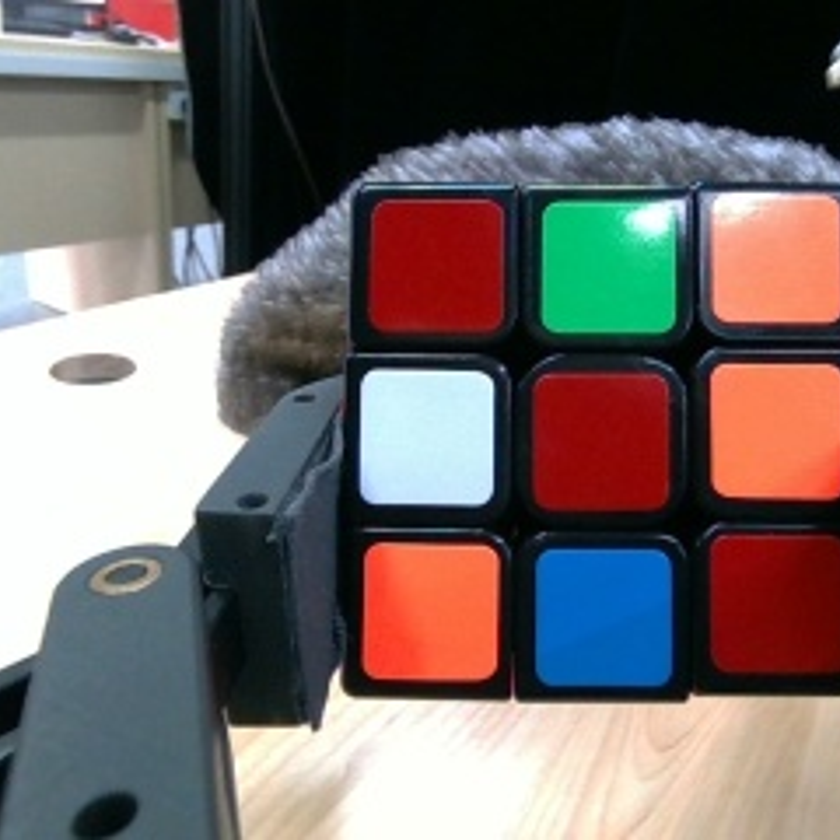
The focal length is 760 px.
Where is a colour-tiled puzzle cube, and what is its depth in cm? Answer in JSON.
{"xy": [603, 551], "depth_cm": 9.0}
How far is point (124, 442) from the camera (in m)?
0.39
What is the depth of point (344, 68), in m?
1.47
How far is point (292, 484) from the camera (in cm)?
7.9
